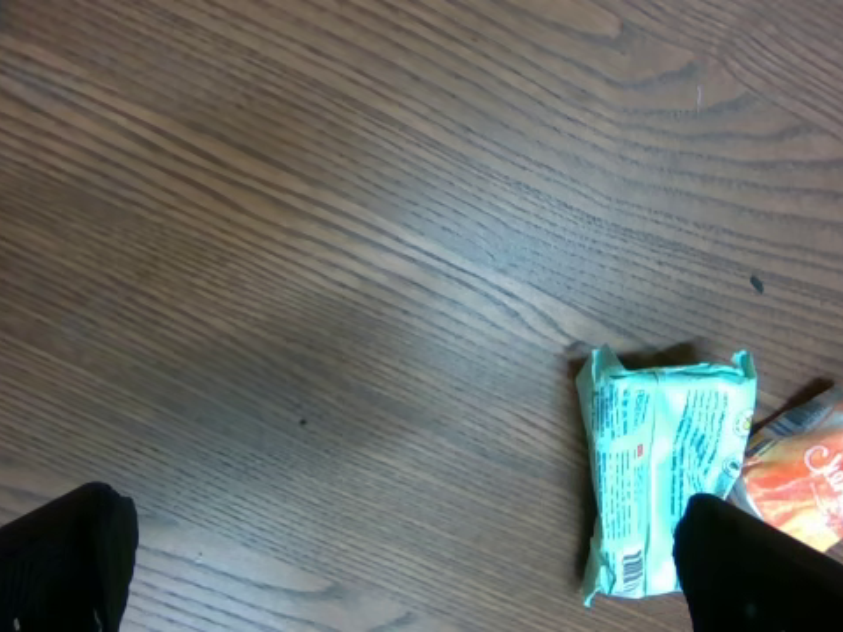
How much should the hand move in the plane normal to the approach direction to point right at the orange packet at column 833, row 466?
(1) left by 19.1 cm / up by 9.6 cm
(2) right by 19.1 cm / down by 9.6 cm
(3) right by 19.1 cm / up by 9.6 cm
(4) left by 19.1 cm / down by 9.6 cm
2
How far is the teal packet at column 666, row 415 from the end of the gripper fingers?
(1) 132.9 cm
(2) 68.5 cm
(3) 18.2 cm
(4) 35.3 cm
3
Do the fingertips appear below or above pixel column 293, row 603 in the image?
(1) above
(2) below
1
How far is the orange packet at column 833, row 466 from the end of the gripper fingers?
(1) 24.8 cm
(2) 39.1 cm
1
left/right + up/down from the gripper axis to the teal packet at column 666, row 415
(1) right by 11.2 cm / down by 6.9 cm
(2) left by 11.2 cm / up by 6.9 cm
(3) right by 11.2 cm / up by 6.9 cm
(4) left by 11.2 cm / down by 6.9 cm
1
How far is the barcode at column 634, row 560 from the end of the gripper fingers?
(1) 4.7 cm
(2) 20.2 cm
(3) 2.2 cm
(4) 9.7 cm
2
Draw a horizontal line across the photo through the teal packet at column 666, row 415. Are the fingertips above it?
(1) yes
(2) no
2
